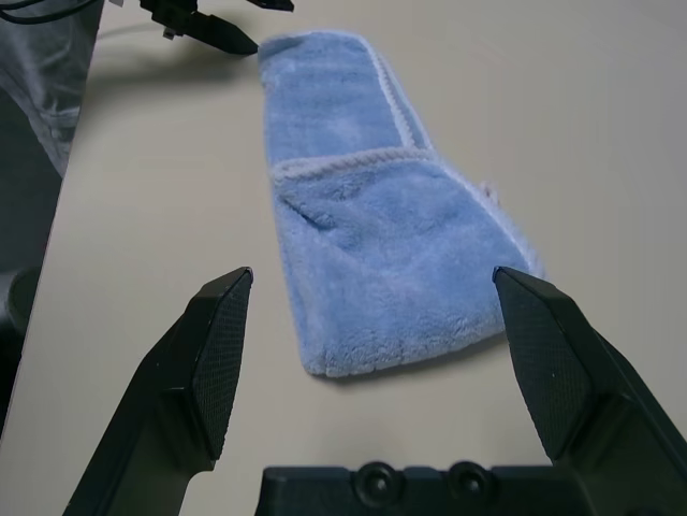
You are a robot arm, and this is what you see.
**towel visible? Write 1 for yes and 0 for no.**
1

